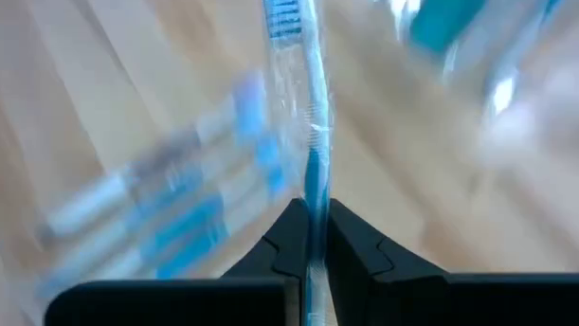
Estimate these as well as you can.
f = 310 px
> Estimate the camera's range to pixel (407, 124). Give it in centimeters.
roughly 26.3cm
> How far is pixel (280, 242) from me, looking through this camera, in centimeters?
roughly 7.2cm
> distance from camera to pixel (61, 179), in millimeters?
roughly 213mm
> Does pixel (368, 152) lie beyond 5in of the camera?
yep
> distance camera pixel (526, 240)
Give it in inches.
roughly 9.5in
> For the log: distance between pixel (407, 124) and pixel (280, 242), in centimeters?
roughly 22.3cm
